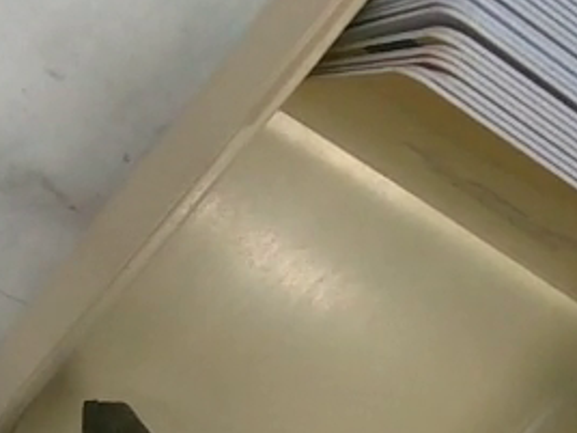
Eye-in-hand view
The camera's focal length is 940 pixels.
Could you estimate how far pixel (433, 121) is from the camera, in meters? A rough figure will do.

about 0.13 m

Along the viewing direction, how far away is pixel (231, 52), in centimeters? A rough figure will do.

about 16 cm

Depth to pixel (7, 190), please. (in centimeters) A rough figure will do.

about 16 cm

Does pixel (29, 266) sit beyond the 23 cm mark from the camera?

no

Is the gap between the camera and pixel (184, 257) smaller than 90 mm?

no

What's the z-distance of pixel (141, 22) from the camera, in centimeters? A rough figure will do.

about 16 cm

